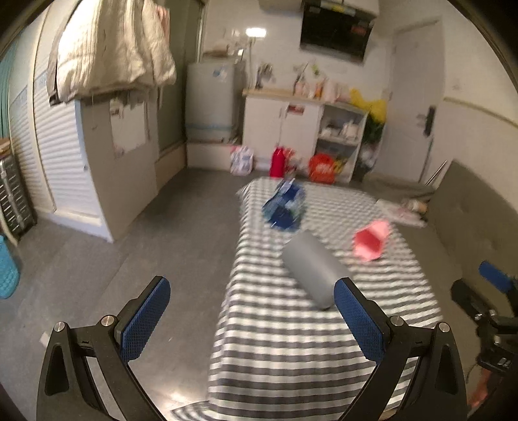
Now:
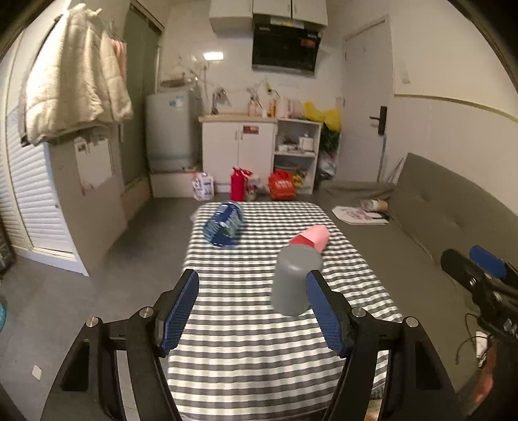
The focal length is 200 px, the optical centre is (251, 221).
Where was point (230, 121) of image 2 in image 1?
[274, 98]
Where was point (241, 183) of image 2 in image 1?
[281, 162]
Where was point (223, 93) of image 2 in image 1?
[269, 69]
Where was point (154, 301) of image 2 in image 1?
[182, 275]
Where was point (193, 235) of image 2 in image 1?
[247, 213]
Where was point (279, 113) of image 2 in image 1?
[325, 96]
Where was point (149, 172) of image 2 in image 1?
[186, 140]
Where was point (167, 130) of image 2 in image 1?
[208, 101]
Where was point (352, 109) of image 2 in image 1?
[398, 104]
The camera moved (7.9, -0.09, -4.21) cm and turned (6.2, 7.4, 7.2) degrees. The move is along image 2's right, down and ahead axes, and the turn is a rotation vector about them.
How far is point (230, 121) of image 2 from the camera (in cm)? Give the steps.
Same point in image 1: (274, 98)
Lens distortion: too large to triangulate
Depth by eye ≈ 173.1 cm
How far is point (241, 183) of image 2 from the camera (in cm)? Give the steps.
Same point in image 1: (281, 162)
Lens distortion: small
Corrected for the turn = (281, 162) rotated by (-6.2, -7.4, -7.2) degrees = (249, 184)
Shift in x = 249 − 241 = 8 px, too small to triangulate
Depth by eye ≈ 167.5 cm
